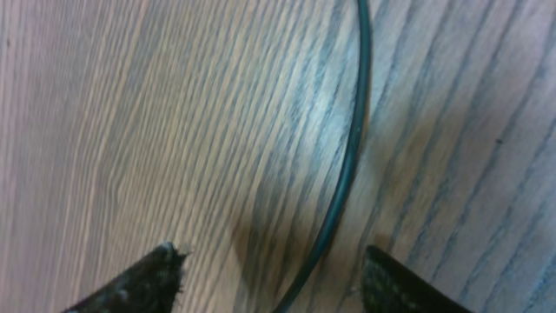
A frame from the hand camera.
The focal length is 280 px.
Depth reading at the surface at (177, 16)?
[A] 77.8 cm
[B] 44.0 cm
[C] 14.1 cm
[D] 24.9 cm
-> C
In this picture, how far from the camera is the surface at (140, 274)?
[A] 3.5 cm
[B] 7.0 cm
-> B
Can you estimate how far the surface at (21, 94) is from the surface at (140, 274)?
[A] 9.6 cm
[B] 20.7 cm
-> B
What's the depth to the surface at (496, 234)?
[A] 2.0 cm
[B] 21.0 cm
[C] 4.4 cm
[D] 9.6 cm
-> D
